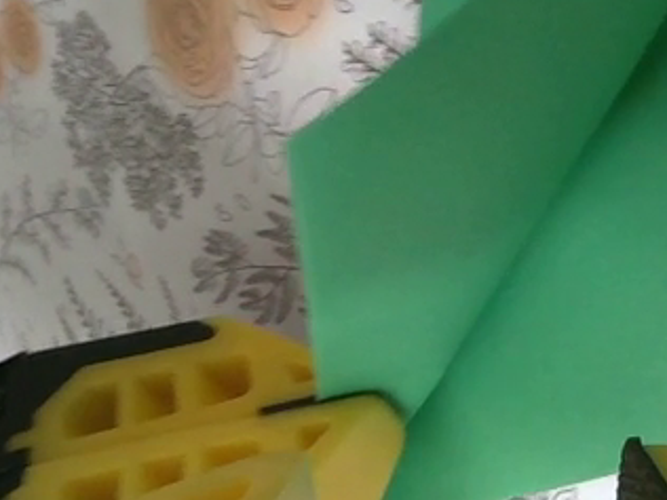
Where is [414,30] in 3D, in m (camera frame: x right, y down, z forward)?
(0.015, -0.041, 0.152)

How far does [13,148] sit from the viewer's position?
322 millimetres

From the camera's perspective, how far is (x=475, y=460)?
0.166m

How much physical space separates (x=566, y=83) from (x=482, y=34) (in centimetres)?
1.5

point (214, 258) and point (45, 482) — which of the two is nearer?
point (45, 482)

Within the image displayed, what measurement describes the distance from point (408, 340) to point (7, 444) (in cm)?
7.4

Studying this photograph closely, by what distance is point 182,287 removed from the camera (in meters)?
0.250

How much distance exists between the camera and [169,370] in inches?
6.56

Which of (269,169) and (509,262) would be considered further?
(269,169)

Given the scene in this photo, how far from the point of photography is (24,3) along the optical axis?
280 millimetres

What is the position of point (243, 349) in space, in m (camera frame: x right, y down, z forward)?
(-0.017, 0.019, 0.168)

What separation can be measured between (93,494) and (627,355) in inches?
3.69

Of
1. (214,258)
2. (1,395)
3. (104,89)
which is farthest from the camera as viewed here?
(104,89)

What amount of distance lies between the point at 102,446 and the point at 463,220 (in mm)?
79

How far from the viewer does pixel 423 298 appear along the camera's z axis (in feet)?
0.455

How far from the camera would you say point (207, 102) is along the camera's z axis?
21.3cm

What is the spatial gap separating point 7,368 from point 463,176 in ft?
0.436

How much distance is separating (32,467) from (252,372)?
40 mm

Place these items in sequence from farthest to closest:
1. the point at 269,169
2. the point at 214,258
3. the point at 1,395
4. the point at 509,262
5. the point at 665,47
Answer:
the point at 214,258 > the point at 269,169 > the point at 1,395 > the point at 509,262 > the point at 665,47

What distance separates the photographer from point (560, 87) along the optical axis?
11.1 cm

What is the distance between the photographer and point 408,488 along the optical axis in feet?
0.591

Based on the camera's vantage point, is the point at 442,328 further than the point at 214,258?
No

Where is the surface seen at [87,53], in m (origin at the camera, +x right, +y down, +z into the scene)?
(-0.073, -0.059, 0.255)
